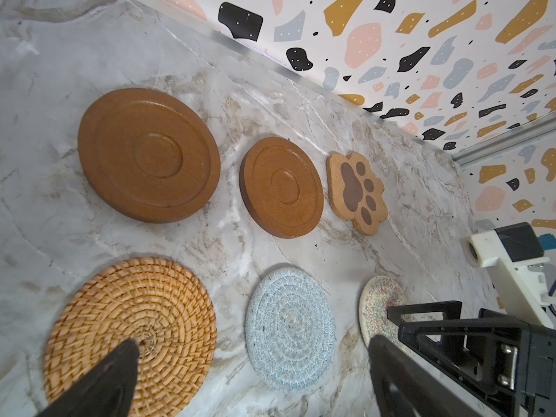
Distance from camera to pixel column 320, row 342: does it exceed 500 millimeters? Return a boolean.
False

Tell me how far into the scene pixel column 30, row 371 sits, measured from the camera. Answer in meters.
The depth is 0.116 meters.

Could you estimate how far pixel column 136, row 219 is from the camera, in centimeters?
17.2 centimeters, roughly.

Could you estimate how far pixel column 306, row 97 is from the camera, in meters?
0.348 meters or so.

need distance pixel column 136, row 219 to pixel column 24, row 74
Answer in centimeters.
I get 12.3 centimeters.

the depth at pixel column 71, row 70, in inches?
I'd say 6.8 inches.

